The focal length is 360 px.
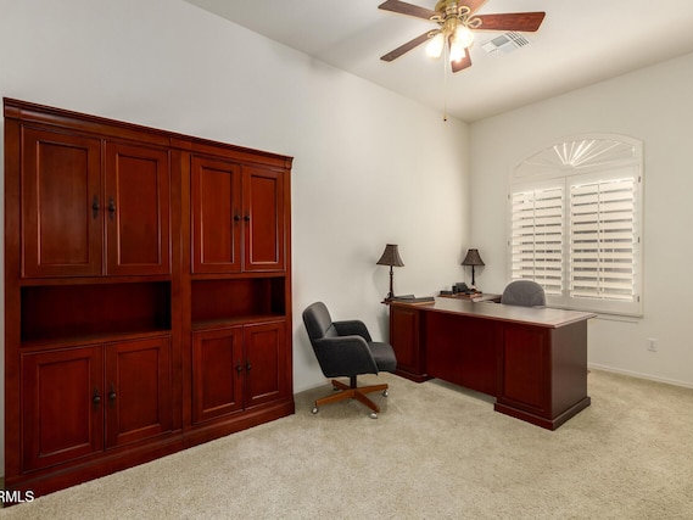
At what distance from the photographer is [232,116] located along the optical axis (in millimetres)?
3220

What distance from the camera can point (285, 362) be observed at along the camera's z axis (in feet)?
10.00

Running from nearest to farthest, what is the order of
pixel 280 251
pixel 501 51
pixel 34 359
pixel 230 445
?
pixel 34 359 → pixel 230 445 → pixel 280 251 → pixel 501 51

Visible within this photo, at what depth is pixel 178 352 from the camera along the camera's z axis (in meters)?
2.51

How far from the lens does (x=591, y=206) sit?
4.44 m

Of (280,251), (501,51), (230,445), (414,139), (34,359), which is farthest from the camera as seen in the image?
(414,139)

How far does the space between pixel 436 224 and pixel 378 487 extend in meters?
3.78

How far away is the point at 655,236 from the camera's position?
401 centimetres

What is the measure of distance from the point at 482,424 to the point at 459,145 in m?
4.15

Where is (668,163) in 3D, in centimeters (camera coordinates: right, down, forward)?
(342, -102, 393)

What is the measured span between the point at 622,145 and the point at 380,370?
3833 millimetres

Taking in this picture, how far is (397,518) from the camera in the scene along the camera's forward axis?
6.20 ft

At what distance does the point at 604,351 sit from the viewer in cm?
440

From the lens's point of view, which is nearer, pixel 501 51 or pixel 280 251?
pixel 280 251

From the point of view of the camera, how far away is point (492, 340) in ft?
11.0

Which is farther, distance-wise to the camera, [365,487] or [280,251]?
[280,251]

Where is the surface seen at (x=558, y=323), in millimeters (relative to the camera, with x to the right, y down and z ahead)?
(1688, 506, 2926)

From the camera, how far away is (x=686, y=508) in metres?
1.98

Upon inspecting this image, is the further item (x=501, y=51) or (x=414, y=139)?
(x=414, y=139)

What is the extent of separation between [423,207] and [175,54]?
11.1 ft

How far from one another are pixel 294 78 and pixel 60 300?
2820 millimetres

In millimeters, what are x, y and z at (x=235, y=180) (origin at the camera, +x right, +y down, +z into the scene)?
(-871, -619, 2802)

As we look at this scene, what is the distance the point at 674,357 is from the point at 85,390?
534 centimetres
